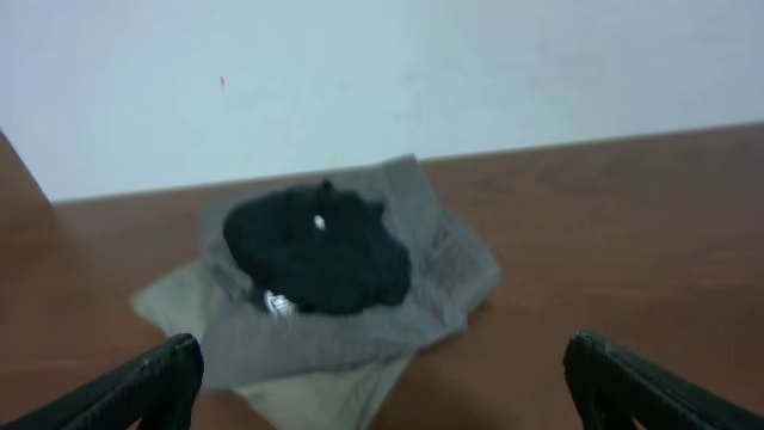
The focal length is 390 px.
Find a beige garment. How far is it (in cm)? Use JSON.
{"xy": [319, 400], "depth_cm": 28.8}
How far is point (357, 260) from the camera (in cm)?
32.3
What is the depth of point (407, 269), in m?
0.334
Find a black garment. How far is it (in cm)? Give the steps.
Location: (330, 262)
Edges: (239, 266), (391, 237)
Size in the image = √((391 − 239)² + (266 − 237)²) = 155 px
True size ≈ 13.4 cm
Distance = focal length × true size / size in the image = 390 × 13.4 / 155 = 33.7 cm
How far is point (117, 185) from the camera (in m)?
0.654
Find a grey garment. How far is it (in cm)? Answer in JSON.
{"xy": [258, 346], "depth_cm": 29.2}
